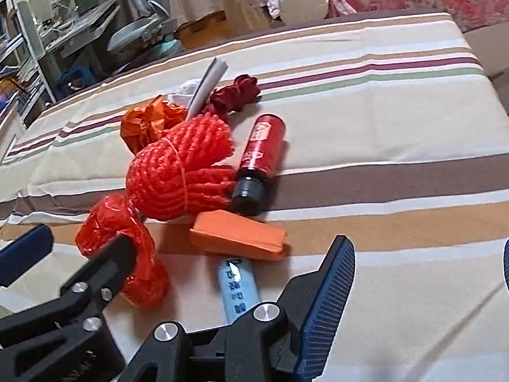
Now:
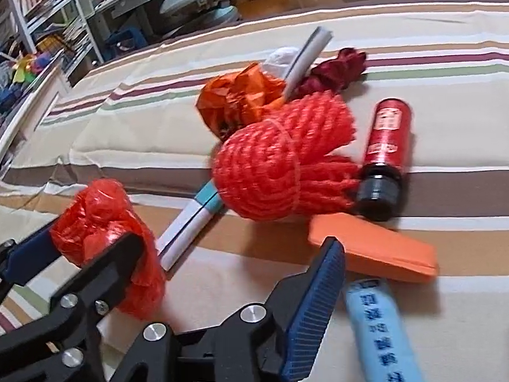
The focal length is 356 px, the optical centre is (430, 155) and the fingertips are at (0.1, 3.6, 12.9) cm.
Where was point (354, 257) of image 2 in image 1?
[219, 240]
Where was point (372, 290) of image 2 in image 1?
[235, 266]
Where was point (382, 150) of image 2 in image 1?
[253, 156]
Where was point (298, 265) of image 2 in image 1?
[198, 256]
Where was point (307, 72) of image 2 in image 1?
[207, 99]
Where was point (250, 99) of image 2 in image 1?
[153, 125]
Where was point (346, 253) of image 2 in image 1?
[212, 237]
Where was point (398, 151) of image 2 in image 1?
[264, 156]
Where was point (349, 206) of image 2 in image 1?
[227, 203]
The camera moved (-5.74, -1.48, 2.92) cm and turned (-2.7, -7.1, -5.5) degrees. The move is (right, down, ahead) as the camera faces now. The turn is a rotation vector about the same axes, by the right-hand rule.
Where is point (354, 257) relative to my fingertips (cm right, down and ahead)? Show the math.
Same point in image 1: (219, 240)
Lens distortion: too large to triangulate
Estimated depth ~ 13.4 cm
Right of the camera ~ -3.0 cm
Down from the camera ~ 4.0 cm
From the fingertips = (right, down, depth) - fingertips = (-3.0, 4.0, 13.4) - (0.1, 3.6, 12.9) = (-3.1, 0.4, 0.5) cm
Between the fingers? maybe
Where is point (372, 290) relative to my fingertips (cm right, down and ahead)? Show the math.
Same point in image 1: (235, 266)
Lens distortion: too large to triangulate
Estimated depth ~ 13.3 cm
Right of the camera ~ -2.3 cm
Down from the camera ~ 5.3 cm
From the fingertips = (right, down, depth) - fingertips = (-2.3, 5.3, 13.3) - (0.1, 3.6, 12.9) = (-2.4, 1.7, 0.4) cm
Between the fingers? maybe
